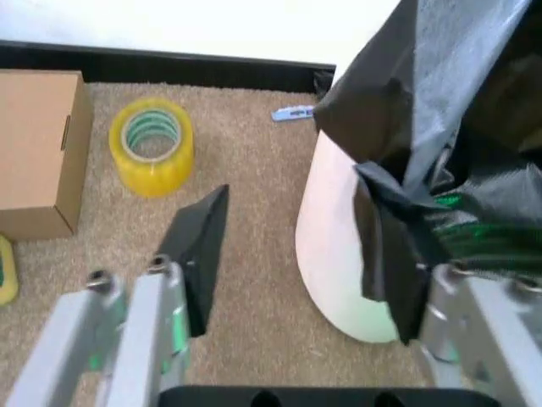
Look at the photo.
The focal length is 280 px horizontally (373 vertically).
The spot at (227, 129) closer than 80 centimetres to the lens? (Y/N)

Y

I want to know how far the spot at (295, 342) is from the camera. Answer in centimetres. A rough figure will do.

Around 36 centimetres

In terms of depth, which comes first from the camera: the spot at (260, 303) or the spot at (92, 65)?

The spot at (260, 303)

Okay, the spot at (131, 119) versus the spot at (312, 272): which one's closer to the camera?

The spot at (312, 272)

Any idea how far the spot at (227, 129) is from the spot at (295, 342)? Answer in centimetres. A rough figure will do.

Around 30 centimetres

